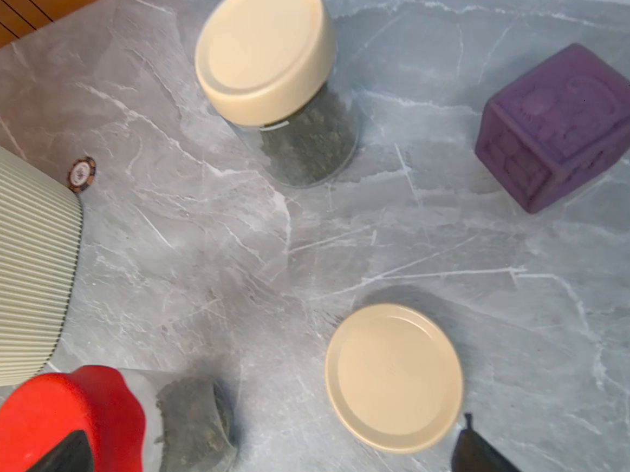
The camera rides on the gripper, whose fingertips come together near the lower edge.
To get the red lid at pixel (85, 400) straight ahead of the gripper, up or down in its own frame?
down
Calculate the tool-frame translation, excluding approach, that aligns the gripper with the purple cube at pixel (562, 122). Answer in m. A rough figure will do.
0.15 to the right and 0.05 up
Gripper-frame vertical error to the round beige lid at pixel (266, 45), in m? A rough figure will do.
0.09 up
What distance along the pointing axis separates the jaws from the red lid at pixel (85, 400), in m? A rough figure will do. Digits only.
0.05
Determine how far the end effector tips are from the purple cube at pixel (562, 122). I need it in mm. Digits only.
212
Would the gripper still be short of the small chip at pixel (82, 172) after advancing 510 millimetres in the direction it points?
No
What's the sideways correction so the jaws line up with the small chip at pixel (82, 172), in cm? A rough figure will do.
21 to the left
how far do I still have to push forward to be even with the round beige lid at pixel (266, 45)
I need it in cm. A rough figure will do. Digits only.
17
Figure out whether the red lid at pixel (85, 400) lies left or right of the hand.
left
